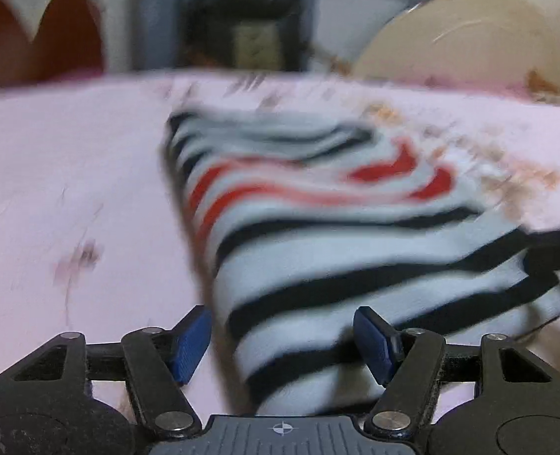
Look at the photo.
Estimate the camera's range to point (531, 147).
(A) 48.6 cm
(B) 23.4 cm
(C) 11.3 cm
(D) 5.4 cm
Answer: (A) 48.6 cm
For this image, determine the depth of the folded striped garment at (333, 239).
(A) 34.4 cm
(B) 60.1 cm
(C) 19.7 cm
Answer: (C) 19.7 cm
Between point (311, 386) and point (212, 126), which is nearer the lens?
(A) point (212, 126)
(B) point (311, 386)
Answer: (B) point (311, 386)
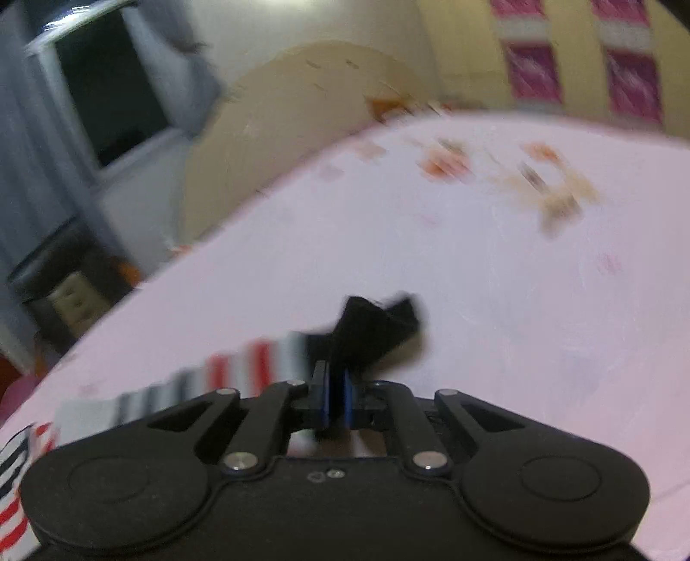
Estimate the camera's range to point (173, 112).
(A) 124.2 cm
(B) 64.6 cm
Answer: (A) 124.2 cm
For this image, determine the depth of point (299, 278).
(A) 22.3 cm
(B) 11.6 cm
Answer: (A) 22.3 cm
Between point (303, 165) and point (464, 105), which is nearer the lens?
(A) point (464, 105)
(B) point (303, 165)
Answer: (B) point (303, 165)
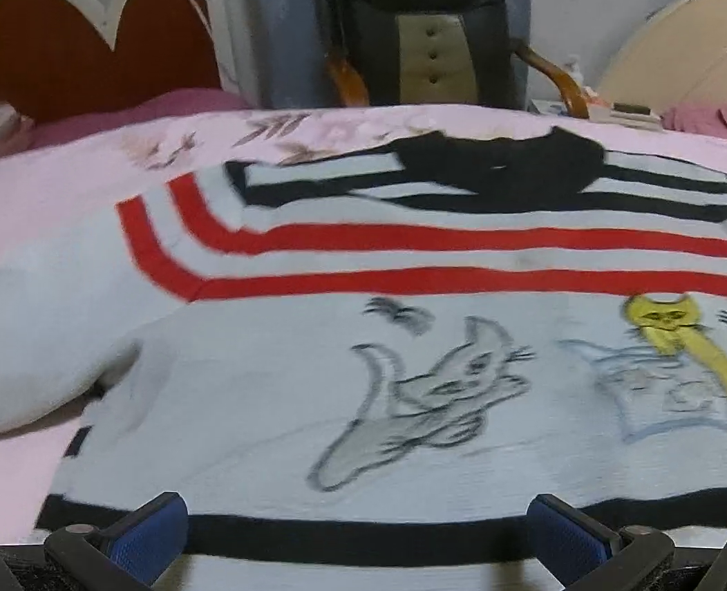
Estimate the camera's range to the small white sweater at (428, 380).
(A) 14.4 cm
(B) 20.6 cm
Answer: (B) 20.6 cm
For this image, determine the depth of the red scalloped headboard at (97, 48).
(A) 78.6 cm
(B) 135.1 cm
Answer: (B) 135.1 cm
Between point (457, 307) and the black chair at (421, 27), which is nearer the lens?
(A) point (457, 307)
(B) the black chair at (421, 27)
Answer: (A) point (457, 307)
